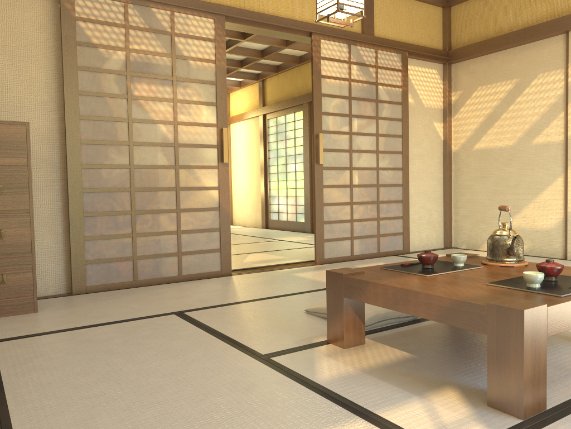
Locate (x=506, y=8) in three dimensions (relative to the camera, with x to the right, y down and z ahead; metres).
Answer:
(2.39, -2.23, 5.35)

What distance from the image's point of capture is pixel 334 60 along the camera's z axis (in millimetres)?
4951

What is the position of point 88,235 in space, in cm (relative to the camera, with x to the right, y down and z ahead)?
(-149, 16, 373)

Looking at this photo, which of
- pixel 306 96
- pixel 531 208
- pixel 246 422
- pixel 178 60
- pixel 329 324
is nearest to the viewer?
pixel 246 422

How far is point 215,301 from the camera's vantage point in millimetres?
3312

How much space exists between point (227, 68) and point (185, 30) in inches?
204

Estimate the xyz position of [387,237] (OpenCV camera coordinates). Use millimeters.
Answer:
(1124, 248, 5434)

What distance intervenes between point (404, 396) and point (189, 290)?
89.5 inches

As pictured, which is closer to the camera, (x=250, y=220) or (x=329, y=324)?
(x=329, y=324)

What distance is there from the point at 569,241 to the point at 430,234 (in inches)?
59.2

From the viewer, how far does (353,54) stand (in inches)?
200

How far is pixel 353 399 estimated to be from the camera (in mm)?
1728

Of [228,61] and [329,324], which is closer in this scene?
[329,324]

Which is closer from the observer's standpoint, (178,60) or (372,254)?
(178,60)

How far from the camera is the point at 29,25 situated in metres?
3.57

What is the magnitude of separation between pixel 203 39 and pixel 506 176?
3.55m

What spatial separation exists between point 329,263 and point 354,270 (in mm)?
2582

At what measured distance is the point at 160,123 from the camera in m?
4.00

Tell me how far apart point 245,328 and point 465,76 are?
455cm

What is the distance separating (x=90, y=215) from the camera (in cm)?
373

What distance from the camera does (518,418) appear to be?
5.12 ft

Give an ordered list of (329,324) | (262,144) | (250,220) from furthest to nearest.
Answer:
(250,220)
(262,144)
(329,324)

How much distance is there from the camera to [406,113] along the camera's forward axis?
552 cm
